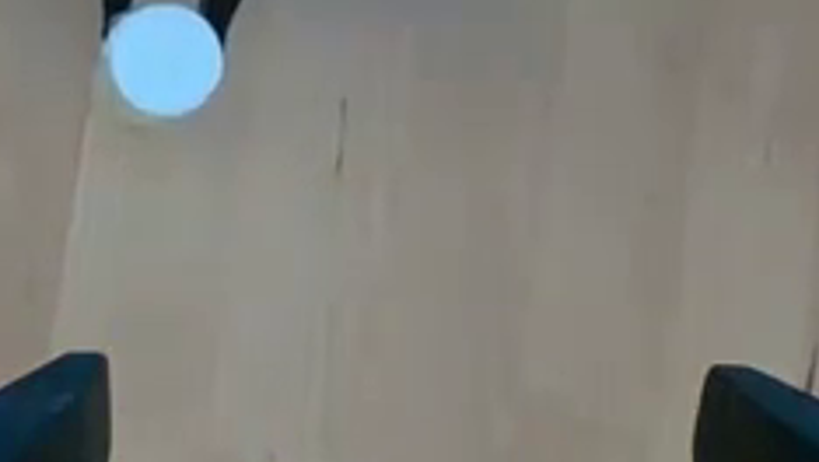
From the lens, the white cap is about 26.8cm away.
Measured across, the white cap comes to 2.7cm.
